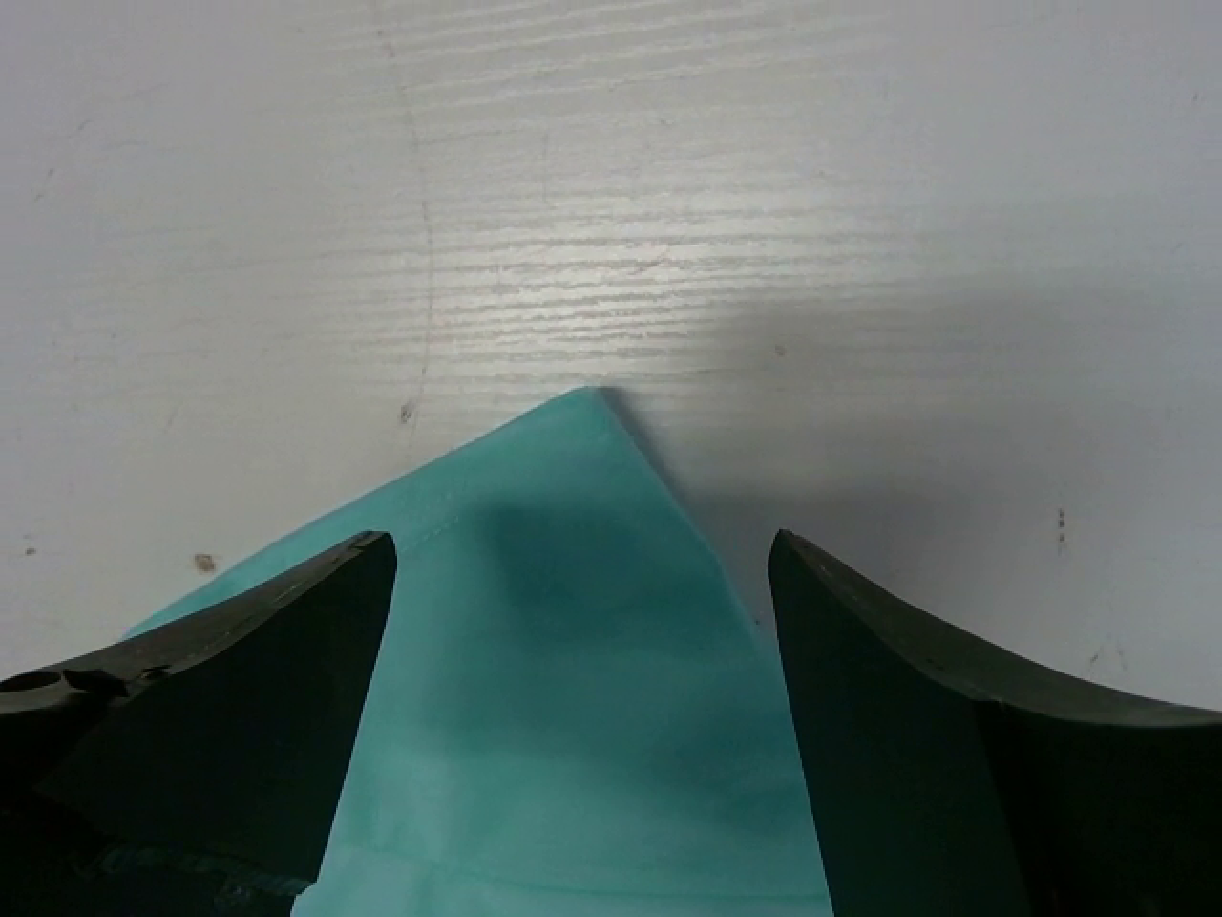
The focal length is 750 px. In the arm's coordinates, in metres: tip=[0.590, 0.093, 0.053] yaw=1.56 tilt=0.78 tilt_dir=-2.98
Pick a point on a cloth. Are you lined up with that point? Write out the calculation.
Cloth: pixel (579, 749)
Spot straight below the gripper: (609, 521)
Gap right in the picture ≈ -0.008 m
Gap up in the picture ≈ -0.061 m
Picture right, in the arm's axes = (cos(yaw), sin(yaw)) = (cos(1.56), sin(1.56)) = (0.011, 1.000)
Picture up, in the arm's axes = (-sin(yaw), cos(yaw)) = (-1.000, 0.011)
Move = gap right × picture right + gap up × picture up = -0.008 × (0.011, 1.000) + (-0.061) × (-1.000, 0.011) = (0.061, -0.009) m
New position = tip + move = (0.590, 0.093) + (0.061, -0.009) = (0.651, 0.084) m
Length of the move = √(0.061² + (-0.009)²) = 0.062 m
Lined up (within 0.02 m)? 0.062 ≥ 0.02, so no
